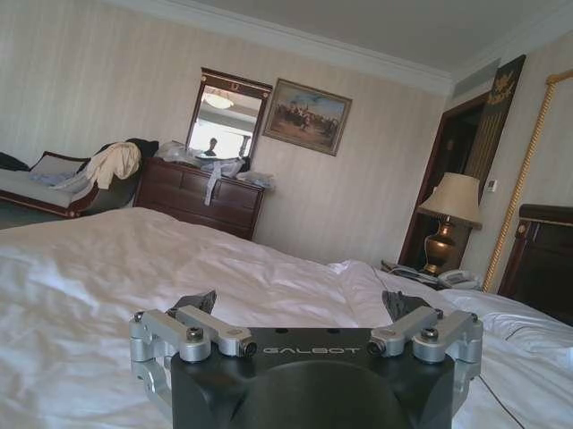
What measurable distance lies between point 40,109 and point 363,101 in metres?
3.45

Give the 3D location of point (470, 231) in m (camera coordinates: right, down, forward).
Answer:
(1.391, 0.104, 2.568)

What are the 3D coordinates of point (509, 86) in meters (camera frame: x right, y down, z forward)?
(1.663, -0.957, 2.528)

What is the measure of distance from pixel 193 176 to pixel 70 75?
6.122 ft

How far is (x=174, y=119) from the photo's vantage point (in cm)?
371.9

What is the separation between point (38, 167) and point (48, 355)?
388.0cm

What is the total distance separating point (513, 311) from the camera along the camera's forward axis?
1.47 m

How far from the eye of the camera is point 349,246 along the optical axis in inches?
150.48

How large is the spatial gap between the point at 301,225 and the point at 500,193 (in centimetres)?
196.0

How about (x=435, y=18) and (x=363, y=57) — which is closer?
(x=435, y=18)

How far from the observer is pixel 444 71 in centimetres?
360.1

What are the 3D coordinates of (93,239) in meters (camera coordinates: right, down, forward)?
(-0.598, 0.070, 1.106)

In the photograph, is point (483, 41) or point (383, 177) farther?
point (383, 177)

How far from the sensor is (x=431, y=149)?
3.73 m

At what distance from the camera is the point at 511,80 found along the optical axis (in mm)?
2519

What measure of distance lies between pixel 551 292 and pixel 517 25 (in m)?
2.05

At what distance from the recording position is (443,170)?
3618 millimetres

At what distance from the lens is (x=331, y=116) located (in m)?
3.69

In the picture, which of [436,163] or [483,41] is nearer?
[483,41]

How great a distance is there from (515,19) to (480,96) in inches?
23.74

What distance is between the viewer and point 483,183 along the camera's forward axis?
255.7 cm
